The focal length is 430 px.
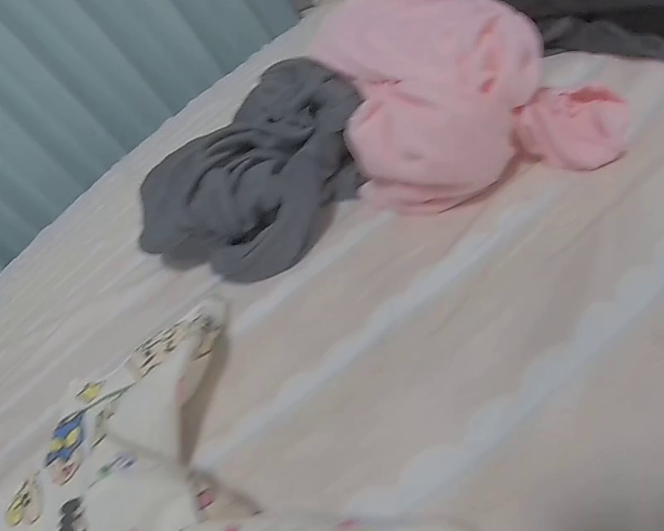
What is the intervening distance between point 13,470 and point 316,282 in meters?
0.287

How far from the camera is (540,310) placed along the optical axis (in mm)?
187

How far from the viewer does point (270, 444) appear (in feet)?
0.620

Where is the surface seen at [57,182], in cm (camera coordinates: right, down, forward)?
(-85.3, -31.6, 123.4)

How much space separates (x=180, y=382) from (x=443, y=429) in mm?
132

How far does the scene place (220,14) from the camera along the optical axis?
134.4 centimetres

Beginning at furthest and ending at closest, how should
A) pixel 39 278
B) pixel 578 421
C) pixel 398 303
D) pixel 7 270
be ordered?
pixel 7 270, pixel 39 278, pixel 398 303, pixel 578 421

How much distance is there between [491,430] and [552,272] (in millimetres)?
83

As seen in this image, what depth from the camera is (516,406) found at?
15.9cm

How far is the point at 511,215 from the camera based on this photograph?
238mm

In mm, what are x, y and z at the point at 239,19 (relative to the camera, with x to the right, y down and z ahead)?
(-254, -821, 1378)

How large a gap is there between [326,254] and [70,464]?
216 mm

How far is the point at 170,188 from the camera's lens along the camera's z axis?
1.076 ft

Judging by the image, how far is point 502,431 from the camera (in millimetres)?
153

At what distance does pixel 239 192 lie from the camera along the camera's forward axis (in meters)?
0.298

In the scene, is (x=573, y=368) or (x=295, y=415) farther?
(x=295, y=415)

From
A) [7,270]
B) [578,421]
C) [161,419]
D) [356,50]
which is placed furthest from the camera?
[7,270]

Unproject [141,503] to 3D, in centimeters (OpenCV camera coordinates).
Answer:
(-7.6, 9.7, 14.7)

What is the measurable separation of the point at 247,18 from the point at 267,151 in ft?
4.333

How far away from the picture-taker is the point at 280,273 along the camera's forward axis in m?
0.292

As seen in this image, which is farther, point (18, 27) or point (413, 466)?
point (18, 27)

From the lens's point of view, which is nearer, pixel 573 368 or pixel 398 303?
pixel 573 368

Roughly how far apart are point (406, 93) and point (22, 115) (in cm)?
135.0
